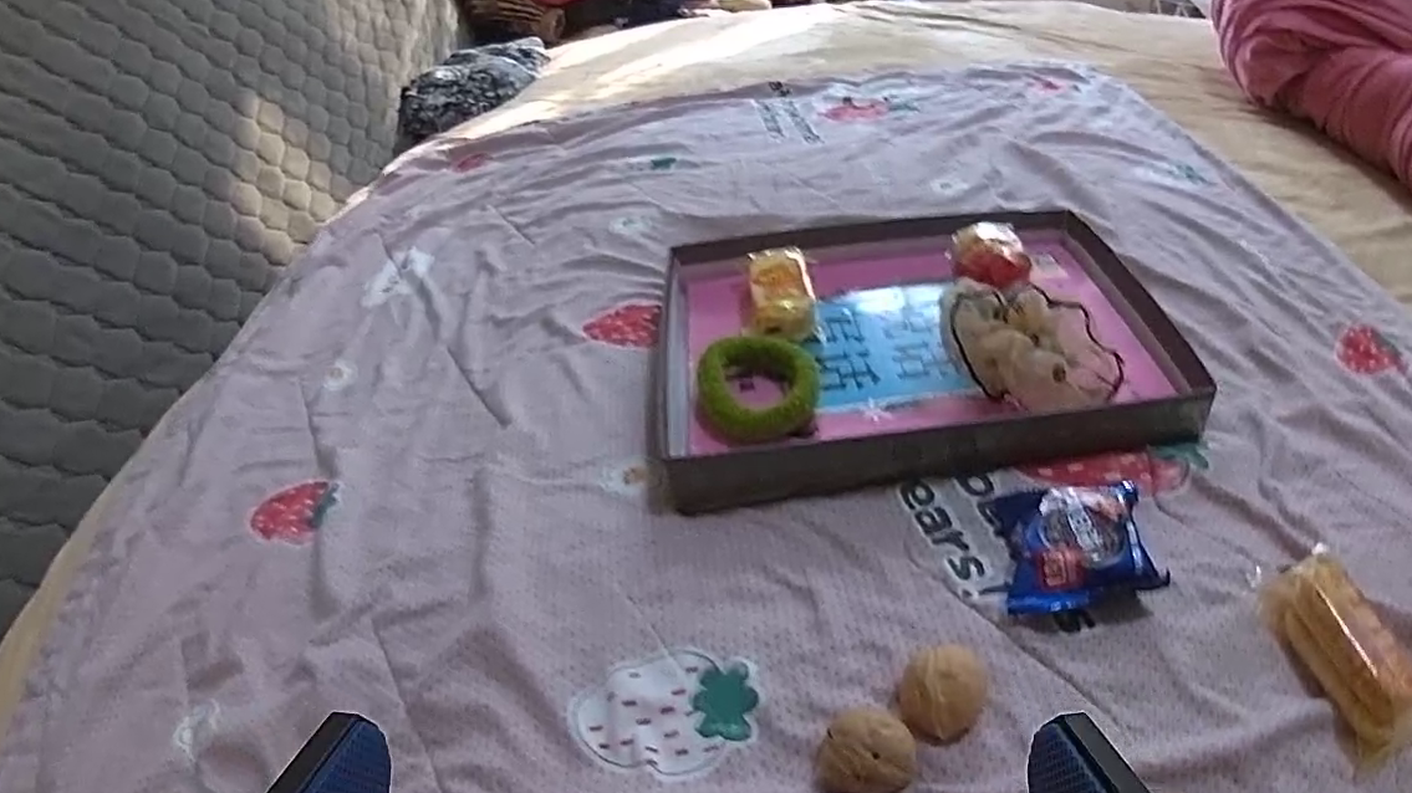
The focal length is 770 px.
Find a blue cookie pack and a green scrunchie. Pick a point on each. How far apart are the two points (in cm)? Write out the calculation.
Blue cookie pack: at (1076, 546), depth: about 30.3 cm
Green scrunchie: at (759, 356), depth: about 44.9 cm
Difference across the image: about 16.6 cm
Depth difference = 44.9 - 30.3 = 14.6 cm
Straight-line distance = sqrt(difference across the image^2 + depth difference^2) = sqrt(16.6^2 + 14.6^2) = 22.1 cm
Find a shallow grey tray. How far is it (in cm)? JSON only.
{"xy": [800, 467], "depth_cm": 37.6}
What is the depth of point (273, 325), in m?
0.58
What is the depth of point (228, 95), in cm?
70.6
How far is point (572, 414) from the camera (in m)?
0.46
